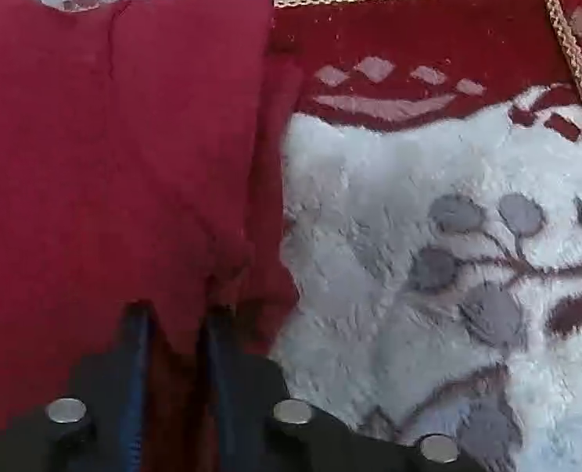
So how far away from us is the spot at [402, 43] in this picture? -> 28.6 cm from the camera.
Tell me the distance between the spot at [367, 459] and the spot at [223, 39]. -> 15.4 cm
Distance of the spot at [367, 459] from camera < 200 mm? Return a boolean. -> true
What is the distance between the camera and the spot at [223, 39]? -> It's roughly 17.2 cm from the lens.
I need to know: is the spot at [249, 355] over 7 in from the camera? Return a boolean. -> false
